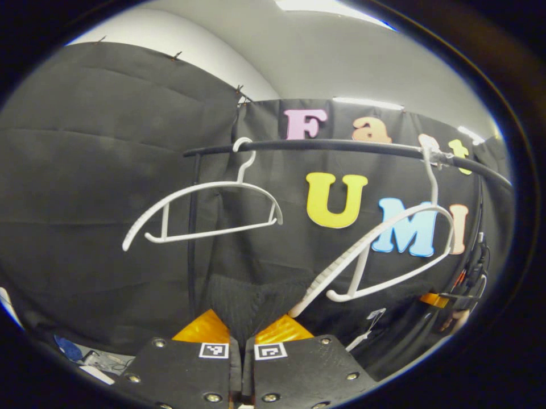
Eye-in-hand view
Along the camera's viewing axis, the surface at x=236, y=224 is 1016 mm out.
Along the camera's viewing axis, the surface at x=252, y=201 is 1000 mm out.
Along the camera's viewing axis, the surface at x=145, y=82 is 533 mm out.
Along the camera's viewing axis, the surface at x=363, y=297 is 671 mm out.
